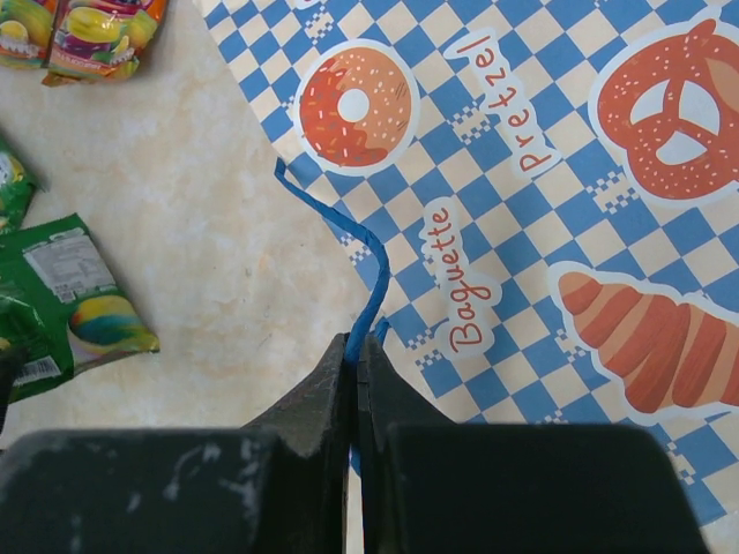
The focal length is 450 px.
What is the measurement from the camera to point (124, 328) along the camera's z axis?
0.401 m

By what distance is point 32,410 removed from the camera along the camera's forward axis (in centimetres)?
47.7

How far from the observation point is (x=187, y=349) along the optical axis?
0.405m

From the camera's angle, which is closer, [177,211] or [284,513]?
[284,513]

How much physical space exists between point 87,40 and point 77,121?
82mm

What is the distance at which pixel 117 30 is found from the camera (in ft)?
1.349

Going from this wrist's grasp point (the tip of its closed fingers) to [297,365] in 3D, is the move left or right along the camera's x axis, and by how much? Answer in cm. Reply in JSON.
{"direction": "left", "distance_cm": 5.4}

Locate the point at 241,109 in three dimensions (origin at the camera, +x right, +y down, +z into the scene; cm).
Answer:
(-11.0, -14.8, 38.9)

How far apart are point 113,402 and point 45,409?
99 mm

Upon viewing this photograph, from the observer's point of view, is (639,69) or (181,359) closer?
(639,69)

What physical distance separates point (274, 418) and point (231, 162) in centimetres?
35.1

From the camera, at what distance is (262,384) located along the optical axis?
14.84 inches

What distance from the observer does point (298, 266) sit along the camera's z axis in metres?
0.367

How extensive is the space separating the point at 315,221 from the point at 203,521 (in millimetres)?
340

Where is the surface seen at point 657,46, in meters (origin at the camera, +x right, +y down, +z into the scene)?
(0.178, -0.145, 0.277)

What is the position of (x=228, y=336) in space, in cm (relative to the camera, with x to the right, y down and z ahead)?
(-12.2, 4.8, 39.0)

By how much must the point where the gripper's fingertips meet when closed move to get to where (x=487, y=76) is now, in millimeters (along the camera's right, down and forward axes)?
(86, -162, 164)

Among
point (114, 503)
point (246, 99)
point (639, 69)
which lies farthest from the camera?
point (246, 99)

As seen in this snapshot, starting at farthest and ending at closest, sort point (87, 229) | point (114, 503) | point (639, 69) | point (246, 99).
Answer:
point (87, 229) > point (246, 99) > point (639, 69) > point (114, 503)

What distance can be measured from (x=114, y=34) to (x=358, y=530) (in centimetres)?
48.4

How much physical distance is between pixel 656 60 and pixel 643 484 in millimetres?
328

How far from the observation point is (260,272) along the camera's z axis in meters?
0.380

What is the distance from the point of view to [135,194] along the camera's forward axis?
1.412ft

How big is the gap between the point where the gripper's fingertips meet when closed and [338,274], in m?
0.208

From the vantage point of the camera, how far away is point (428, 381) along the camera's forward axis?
32.1 cm

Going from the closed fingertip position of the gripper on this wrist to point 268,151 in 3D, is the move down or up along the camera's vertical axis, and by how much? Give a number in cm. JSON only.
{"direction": "up", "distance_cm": 12.8}

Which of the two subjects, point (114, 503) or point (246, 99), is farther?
point (246, 99)
